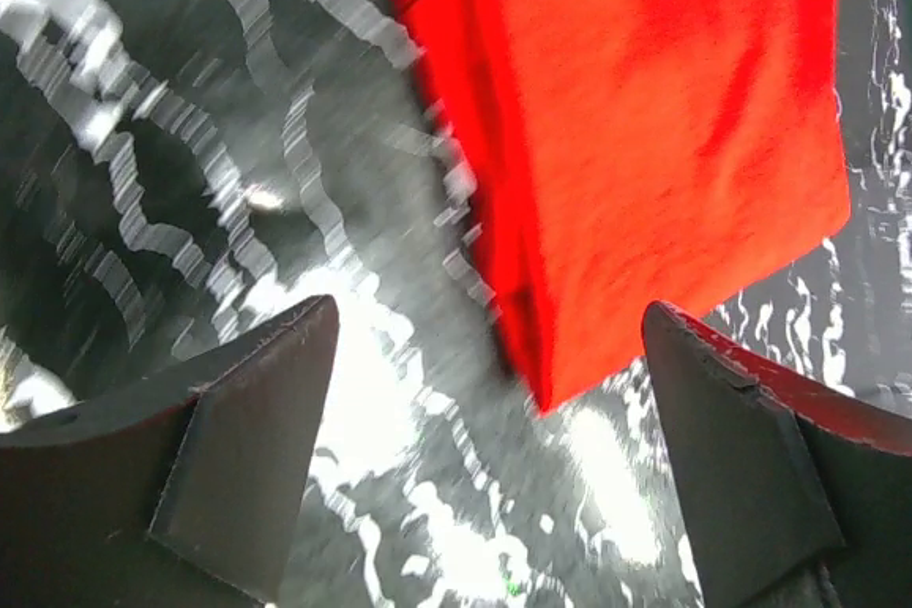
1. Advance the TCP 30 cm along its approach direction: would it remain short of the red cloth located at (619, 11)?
no
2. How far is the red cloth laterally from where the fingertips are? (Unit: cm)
right: 4.8 cm
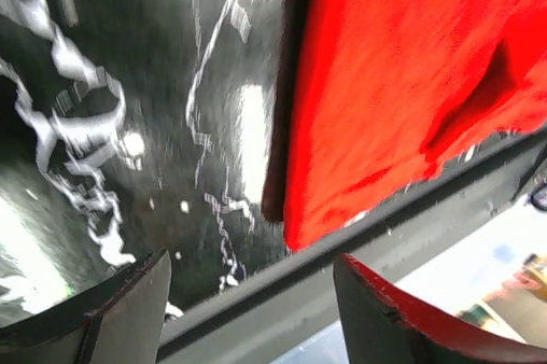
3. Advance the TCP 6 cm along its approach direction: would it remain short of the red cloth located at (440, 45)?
yes
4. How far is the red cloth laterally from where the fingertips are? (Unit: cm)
right: 7.7 cm
